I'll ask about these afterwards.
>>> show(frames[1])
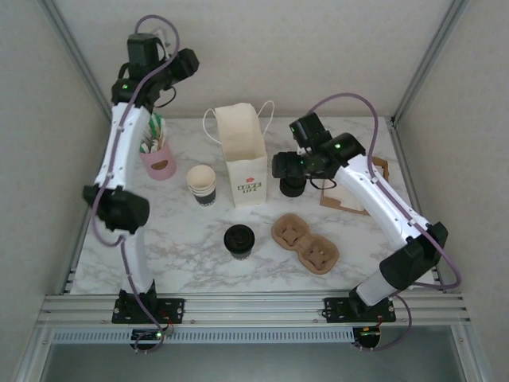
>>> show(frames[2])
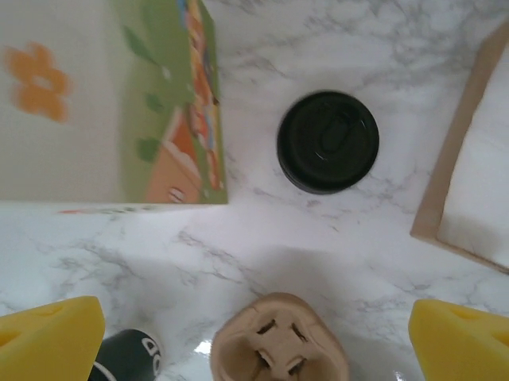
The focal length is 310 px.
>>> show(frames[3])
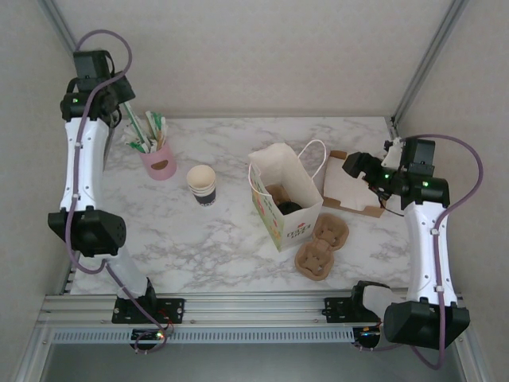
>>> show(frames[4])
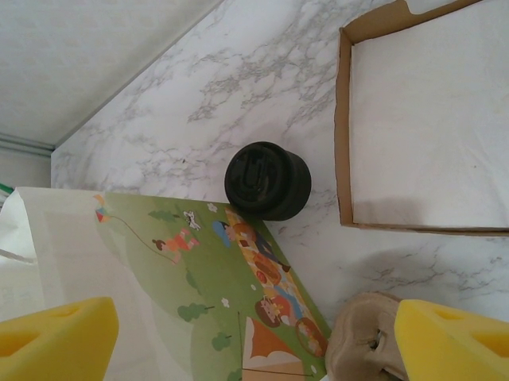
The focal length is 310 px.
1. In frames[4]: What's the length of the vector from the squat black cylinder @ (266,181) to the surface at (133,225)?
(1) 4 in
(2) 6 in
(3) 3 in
2
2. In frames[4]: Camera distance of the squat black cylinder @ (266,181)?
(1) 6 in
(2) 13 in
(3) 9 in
2
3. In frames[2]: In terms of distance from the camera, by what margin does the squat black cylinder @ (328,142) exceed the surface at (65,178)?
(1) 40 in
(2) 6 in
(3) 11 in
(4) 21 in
2
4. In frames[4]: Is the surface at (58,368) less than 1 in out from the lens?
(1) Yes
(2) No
2
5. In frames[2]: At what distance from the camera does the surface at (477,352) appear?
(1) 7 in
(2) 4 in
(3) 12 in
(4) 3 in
4
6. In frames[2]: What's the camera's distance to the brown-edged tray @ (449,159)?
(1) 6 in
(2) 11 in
2
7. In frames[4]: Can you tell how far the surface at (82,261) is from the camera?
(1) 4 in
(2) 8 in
2
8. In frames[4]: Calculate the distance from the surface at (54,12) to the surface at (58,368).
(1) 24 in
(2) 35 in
1
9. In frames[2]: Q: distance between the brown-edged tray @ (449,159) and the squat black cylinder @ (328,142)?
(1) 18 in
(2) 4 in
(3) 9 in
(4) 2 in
2
